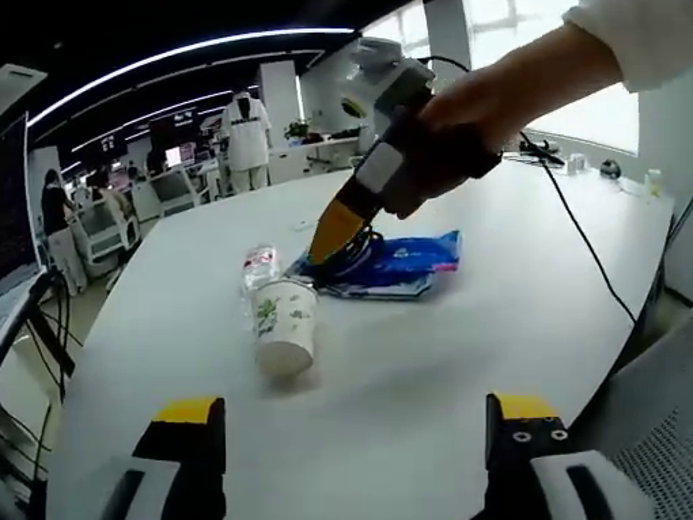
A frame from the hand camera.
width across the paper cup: 5.7 centimetres
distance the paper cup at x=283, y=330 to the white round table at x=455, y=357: 16.3 centimetres
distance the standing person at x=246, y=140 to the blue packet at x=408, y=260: 260.9 centimetres
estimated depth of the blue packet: 38.2 centimetres
